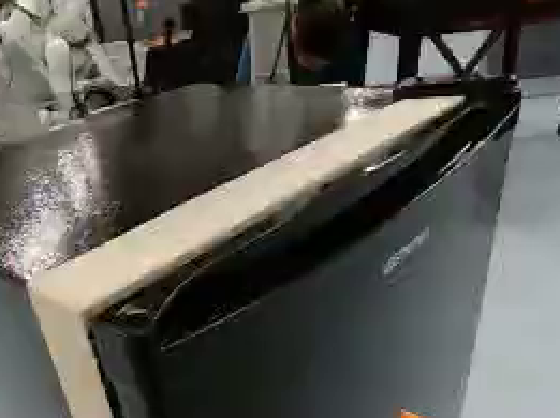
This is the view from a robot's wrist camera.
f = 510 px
Range to the spot at x=455, y=24? Use a full sentence.
The estimated depth of the spot at x=455, y=24 from the camera is 85.5 inches.
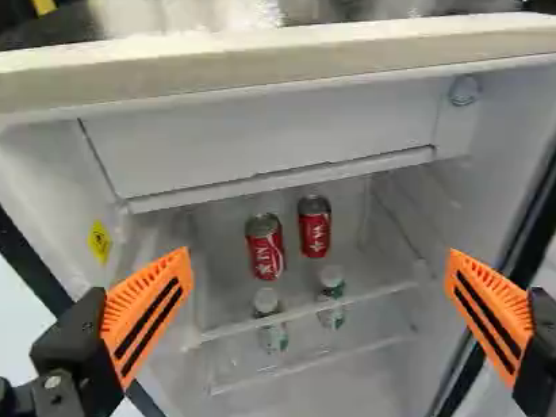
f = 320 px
Range to the spot at x=190, y=416? Use a full sentence.
The estimated depth of the spot at x=190, y=416 from the camera is 18.6 inches.
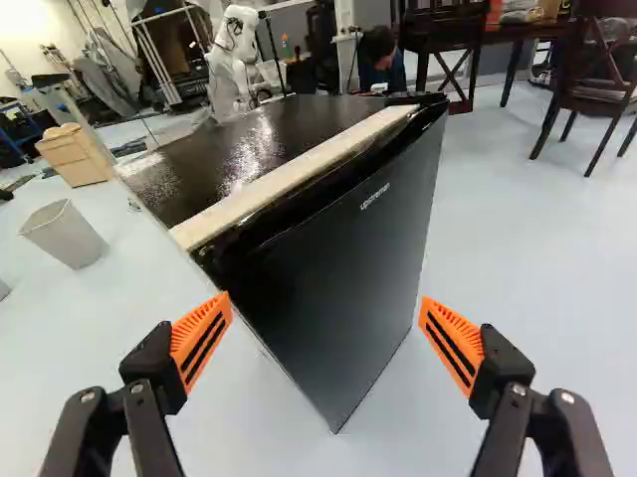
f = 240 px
Range to the spot at x=412, y=140? Use a full sentence.
The estimated depth of the spot at x=412, y=140 from the camera is 14.6 inches.
